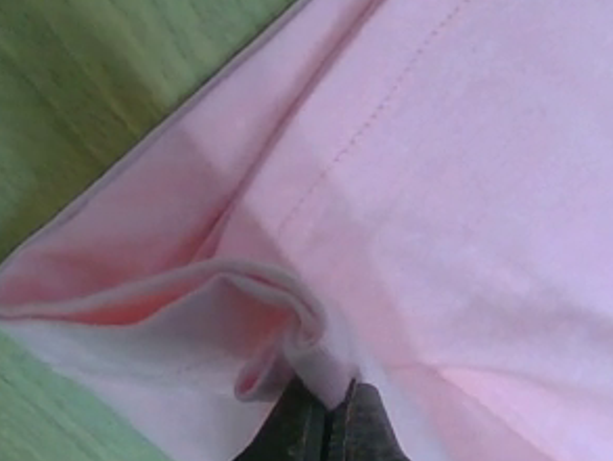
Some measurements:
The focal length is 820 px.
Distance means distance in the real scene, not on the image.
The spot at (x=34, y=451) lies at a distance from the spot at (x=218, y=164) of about 8.5 centimetres.
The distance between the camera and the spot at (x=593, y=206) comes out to 21.8 centimetres.
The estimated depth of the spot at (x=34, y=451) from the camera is 20.1 centimetres.
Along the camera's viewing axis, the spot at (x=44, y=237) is 18.1 centimetres out.
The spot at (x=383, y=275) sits 20.5 centimetres from the camera.
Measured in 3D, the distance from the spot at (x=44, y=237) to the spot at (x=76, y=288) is 1.3 centimetres.
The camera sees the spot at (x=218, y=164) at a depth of 18.5 centimetres.
